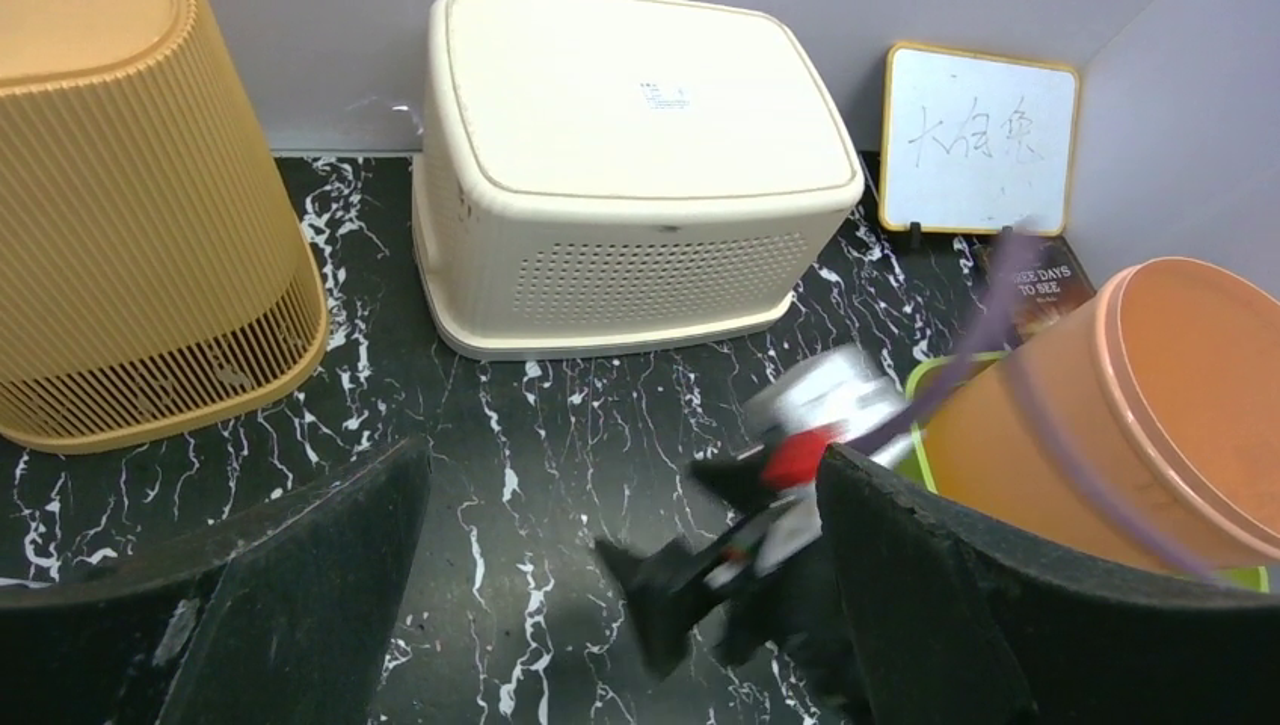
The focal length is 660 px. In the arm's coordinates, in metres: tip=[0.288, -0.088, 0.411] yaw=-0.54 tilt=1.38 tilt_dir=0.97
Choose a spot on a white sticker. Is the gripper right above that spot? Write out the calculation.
White sticker: pixel (664, 94)
Where the gripper would land: (473, 639)
Offset right in the picture ≈ 0.089 m
Offset up in the picture ≈ 0.387 m
Picture right, in the arm's axes = (cos(yaw), sin(yaw)) = (cos(-0.54), sin(-0.54)) = (0.858, -0.514)
Picture up, in the arm's axes = (-sin(yaw), cos(yaw)) = (0.514, 0.858)
Move = offset right × picture right + offset up × picture up = 0.089 × (0.858, -0.514) + 0.387 × (0.514, 0.858) = (0.275, 0.286) m
Goal = tip + move = (0.288, -0.088) + (0.275, 0.286) = (0.563, 0.198) m
Distance to move = √(0.275² + 0.286²) = 0.397 m
Lined up (within 0.02 m)? 0.397 ≥ 0.02, so no
